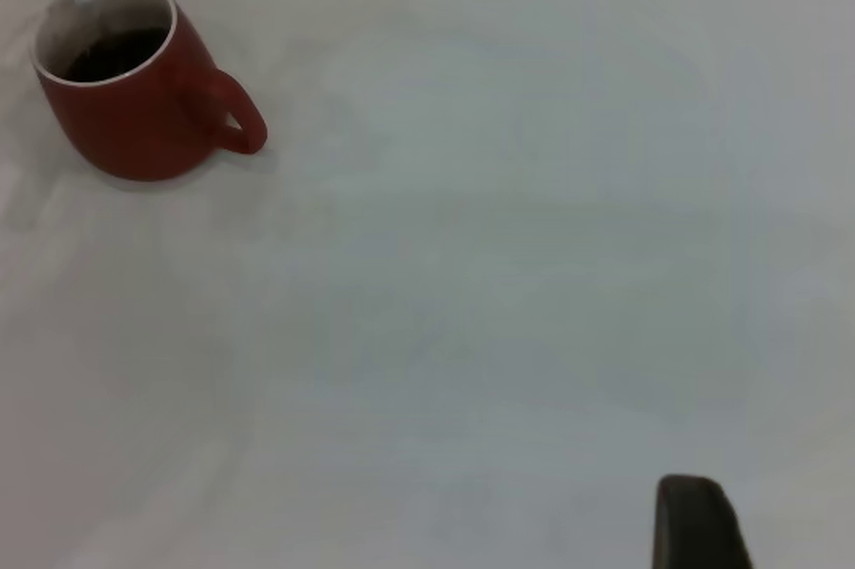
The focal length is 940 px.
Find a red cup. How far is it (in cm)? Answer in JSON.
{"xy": [132, 94], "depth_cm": 51.1}
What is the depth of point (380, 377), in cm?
51.5
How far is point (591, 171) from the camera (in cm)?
57.6
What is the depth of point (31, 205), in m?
0.57
